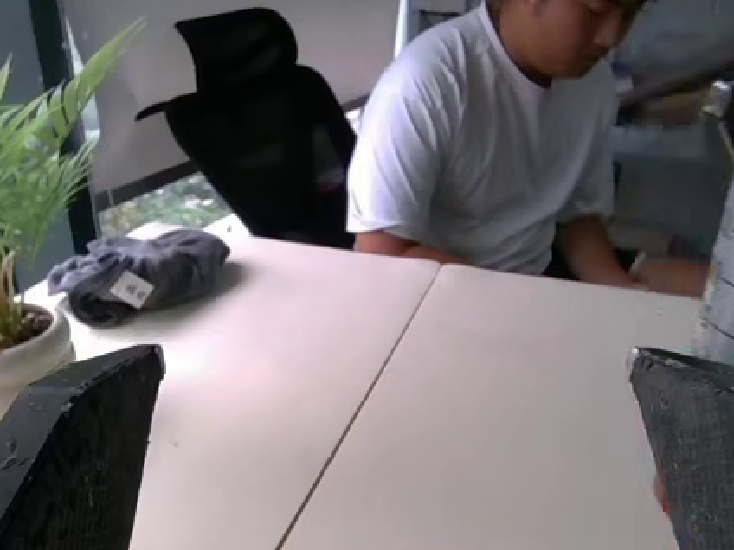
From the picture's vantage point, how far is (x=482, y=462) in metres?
0.461

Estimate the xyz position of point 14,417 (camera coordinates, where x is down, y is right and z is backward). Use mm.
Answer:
(15, -38, -70)

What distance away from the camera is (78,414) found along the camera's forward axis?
7.2 centimetres

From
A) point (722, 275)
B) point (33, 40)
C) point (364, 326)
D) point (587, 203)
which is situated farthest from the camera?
point (587, 203)

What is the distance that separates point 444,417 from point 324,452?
9.7cm

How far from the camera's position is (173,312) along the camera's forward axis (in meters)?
0.641

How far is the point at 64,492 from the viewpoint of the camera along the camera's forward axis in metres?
0.067

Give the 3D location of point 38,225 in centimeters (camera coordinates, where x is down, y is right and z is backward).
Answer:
(-3.3, -21.8, -44.3)

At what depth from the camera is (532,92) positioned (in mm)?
1014

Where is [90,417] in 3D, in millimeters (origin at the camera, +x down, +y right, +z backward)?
(16, -31, -74)

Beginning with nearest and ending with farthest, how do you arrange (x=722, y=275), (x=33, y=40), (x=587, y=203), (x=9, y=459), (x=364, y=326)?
(x=9, y=459) → (x=722, y=275) → (x=364, y=326) → (x=33, y=40) → (x=587, y=203)

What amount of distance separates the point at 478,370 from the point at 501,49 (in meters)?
0.586

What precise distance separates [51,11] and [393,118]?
1.705ft

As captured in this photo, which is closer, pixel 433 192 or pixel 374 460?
pixel 374 460

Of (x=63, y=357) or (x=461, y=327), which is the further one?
(x=461, y=327)

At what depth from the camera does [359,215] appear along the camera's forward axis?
1.019m

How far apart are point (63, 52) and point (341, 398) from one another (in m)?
0.777

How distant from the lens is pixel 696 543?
3.38 inches

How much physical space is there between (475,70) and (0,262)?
0.733 m

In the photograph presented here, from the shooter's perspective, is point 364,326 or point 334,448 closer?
point 334,448

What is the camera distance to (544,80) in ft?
3.353

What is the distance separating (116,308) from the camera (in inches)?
23.84

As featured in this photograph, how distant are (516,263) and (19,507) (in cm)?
111.7
